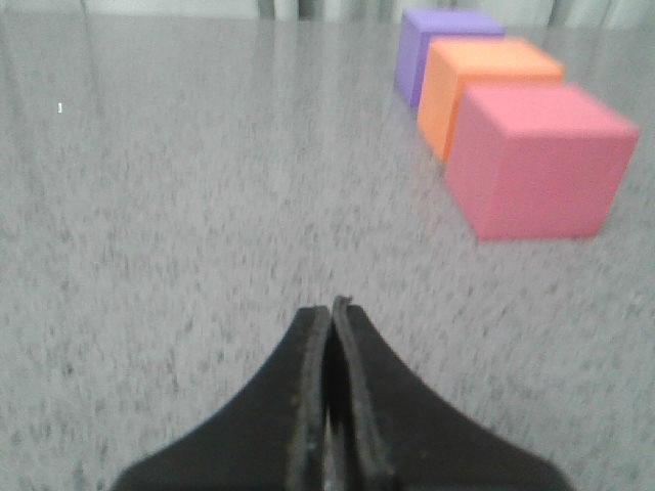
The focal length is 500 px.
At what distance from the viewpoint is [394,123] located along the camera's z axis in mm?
354

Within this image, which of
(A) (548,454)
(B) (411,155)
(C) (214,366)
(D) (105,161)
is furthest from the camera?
(B) (411,155)

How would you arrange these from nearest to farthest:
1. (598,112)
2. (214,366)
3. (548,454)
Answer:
1. (548,454)
2. (214,366)
3. (598,112)

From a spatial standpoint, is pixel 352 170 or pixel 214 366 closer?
pixel 214 366

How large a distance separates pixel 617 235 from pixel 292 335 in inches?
8.27

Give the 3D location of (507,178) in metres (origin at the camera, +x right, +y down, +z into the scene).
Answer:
(0.078, -0.019, 0.221)

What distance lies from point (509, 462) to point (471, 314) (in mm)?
144

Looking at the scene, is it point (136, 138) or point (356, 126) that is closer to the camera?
point (136, 138)

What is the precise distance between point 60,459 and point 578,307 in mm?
192

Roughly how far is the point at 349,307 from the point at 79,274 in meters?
0.143

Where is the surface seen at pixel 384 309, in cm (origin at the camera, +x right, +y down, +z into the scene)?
(2.2, 3.5, 20.0)

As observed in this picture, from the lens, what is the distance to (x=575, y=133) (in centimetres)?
21.2

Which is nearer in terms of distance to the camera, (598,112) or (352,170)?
(598,112)

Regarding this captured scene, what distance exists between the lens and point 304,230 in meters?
0.242

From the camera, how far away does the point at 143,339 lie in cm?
18.3

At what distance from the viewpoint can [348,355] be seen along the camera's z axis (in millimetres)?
93

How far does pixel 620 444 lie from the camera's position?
0.156m

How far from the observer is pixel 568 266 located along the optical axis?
0.747 ft

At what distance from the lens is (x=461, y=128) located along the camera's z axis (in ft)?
0.851

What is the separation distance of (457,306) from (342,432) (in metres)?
0.122

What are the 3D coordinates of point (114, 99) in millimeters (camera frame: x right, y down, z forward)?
(-155, -89, 365)

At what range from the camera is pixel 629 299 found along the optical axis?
21.2cm

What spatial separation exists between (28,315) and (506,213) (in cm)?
20.3
